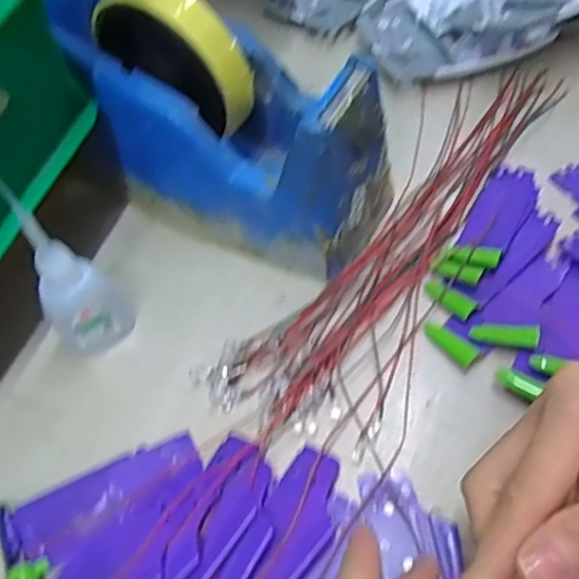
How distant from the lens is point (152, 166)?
334 millimetres

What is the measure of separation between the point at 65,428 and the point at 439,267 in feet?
0.665

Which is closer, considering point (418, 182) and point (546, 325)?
point (546, 325)

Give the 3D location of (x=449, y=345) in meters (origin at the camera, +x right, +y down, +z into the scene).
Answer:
(0.079, 0.027, 0.303)

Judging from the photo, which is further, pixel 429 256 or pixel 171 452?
pixel 429 256

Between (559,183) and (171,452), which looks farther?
(559,183)

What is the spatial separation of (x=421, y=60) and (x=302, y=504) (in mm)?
286

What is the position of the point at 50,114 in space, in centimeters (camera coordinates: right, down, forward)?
(-10.8, -7.9, 29.4)

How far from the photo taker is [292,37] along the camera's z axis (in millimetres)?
442

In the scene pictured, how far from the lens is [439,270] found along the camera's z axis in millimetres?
325

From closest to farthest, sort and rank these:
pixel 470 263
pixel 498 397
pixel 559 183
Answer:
pixel 498 397 < pixel 470 263 < pixel 559 183

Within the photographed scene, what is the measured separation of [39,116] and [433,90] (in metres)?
0.235

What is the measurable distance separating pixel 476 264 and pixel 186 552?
0.193m

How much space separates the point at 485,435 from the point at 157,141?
8.29 inches

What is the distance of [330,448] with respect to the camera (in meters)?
0.277

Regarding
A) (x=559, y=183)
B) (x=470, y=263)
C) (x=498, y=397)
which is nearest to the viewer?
(x=498, y=397)

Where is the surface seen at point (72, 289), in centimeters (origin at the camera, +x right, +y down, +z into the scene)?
(-9.9, 0.1, 28.8)

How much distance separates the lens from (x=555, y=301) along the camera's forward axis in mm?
306

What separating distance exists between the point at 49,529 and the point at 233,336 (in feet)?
0.396

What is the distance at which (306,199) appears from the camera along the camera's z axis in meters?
0.291

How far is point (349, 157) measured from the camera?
29.1 cm

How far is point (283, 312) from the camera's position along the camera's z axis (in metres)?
0.322

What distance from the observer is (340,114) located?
0.897ft
